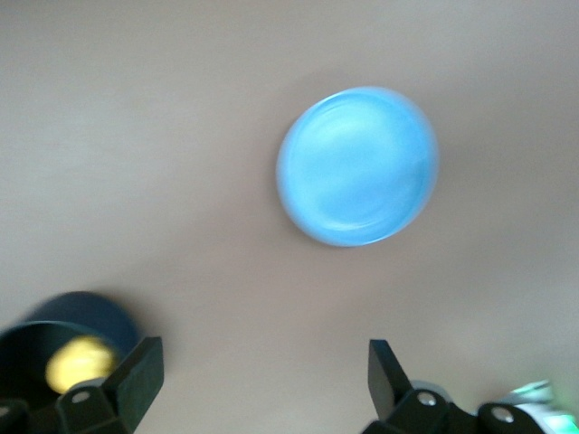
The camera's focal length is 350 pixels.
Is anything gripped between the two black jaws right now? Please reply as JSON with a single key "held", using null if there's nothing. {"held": null}
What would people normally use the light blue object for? serving or holding food
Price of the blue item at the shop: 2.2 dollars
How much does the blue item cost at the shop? 2.2 dollars
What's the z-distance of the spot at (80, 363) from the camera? Approximately 0.425 metres
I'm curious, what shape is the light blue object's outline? round
